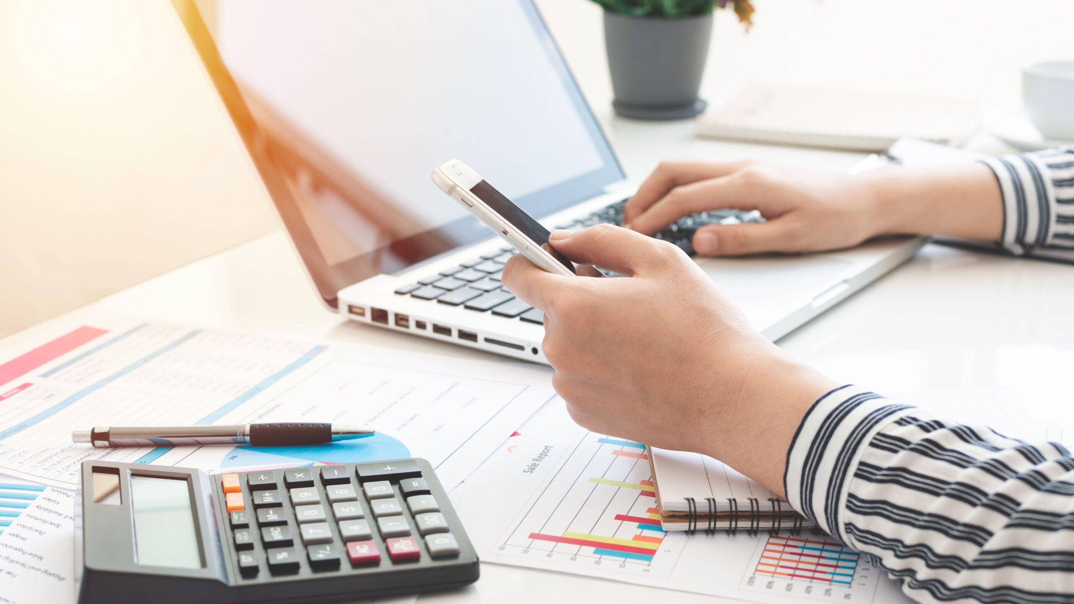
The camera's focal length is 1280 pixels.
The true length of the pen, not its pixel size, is 15.0 cm.
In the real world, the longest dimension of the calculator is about 16.3 cm.
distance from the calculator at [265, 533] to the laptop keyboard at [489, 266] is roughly 31.5 cm
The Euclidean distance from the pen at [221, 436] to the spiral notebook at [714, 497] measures 24.3 cm.
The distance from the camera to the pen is 63.2 cm.
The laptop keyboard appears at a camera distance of 81.5 cm.
